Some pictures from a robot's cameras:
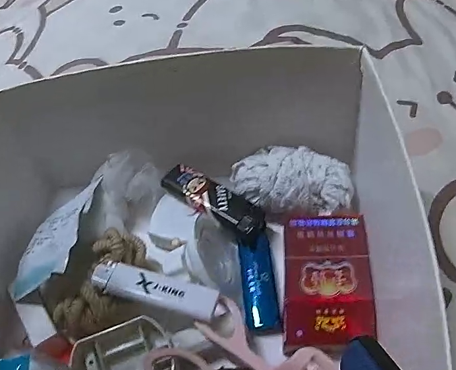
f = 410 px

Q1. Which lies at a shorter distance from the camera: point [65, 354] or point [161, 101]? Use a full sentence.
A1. The nearer to the camera, of point [65, 354] and point [161, 101], is point [65, 354].

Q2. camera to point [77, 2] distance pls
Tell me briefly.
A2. The depth of point [77, 2] is 560 mm.

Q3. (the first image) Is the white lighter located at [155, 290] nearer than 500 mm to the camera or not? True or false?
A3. True

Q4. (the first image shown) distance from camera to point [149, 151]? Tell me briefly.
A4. From the lens, point [149, 151] is about 298 mm away.

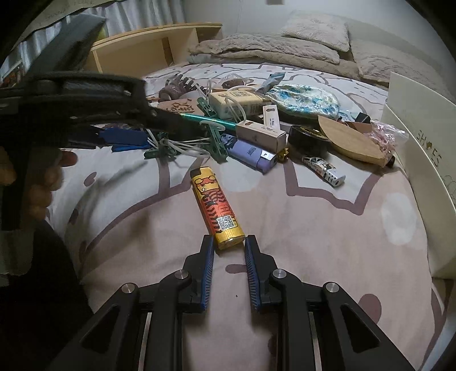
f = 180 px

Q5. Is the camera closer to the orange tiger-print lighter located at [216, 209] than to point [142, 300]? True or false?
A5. False

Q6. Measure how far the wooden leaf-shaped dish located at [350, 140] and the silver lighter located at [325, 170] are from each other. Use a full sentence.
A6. In the real scene, the wooden leaf-shaped dish located at [350, 140] and the silver lighter located at [325, 170] are separated by 61 mm, point to point.

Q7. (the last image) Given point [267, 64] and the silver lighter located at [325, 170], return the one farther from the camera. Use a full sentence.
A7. Between the silver lighter located at [325, 170] and point [267, 64], the one that lies farther from the camera is point [267, 64].

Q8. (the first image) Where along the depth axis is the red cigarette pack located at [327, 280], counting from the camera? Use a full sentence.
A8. The red cigarette pack located at [327, 280] lies at roughly 237 mm from the camera.

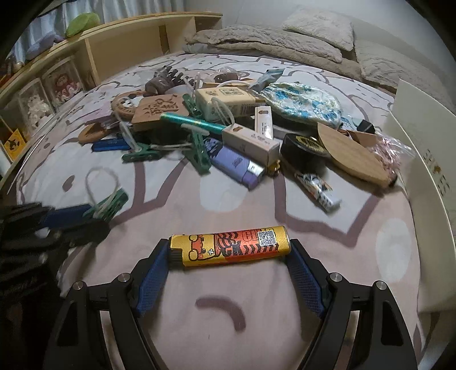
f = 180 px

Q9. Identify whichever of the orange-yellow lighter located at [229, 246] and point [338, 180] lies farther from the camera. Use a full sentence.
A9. Of the orange-yellow lighter located at [229, 246] and point [338, 180], the more remote from the camera is point [338, 180].

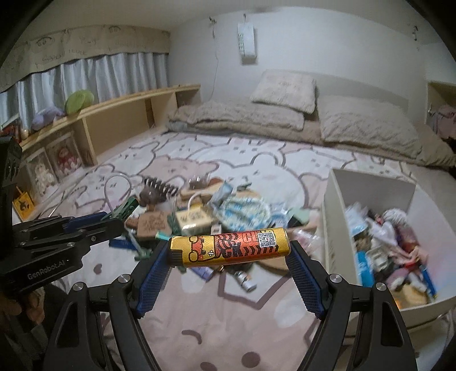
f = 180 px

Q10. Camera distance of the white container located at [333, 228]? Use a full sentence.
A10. The camera is separated from the white container located at [333, 228] by 235 mm.

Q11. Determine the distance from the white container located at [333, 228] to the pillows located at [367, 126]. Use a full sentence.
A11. The straight-line distance between the white container located at [333, 228] and the pillows located at [367, 126] is 810 mm.

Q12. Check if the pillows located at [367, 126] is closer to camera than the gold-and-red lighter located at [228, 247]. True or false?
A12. False

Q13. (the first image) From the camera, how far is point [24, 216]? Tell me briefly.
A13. Point [24, 216] sits 292 mm from the camera.

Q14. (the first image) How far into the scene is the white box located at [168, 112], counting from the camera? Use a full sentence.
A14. Along the camera's viewing axis, the white box located at [168, 112] is 273 mm out.

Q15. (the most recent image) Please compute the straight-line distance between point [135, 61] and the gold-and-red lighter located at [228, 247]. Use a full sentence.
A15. Measured in 3D, the distance from point [135, 61] to the gold-and-red lighter located at [228, 247] is 1494 mm.

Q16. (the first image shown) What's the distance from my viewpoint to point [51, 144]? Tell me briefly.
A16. Point [51, 144] has a depth from the camera of 294 mm.

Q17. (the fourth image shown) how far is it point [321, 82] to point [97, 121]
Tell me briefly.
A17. Point [321, 82] and point [97, 121] are 1486 mm apart.

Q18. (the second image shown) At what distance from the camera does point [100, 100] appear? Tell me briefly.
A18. The camera sees point [100, 100] at a depth of 63 mm.

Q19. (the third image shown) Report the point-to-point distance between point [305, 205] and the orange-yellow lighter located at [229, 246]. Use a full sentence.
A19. distance from point [305, 205] to the orange-yellow lighter located at [229, 246] is roughly 71 mm

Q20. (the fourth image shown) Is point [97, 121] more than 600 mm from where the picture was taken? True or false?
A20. True

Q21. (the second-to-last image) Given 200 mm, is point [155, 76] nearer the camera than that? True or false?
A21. False

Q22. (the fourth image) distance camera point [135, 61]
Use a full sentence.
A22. Judging by eye, point [135, 61] is 890 mm from the camera.

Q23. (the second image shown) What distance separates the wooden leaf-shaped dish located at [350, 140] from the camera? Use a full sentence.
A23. The depth of the wooden leaf-shaped dish located at [350, 140] is 155 mm.

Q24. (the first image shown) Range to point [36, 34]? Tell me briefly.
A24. The camera is separated from point [36, 34] by 521 mm.

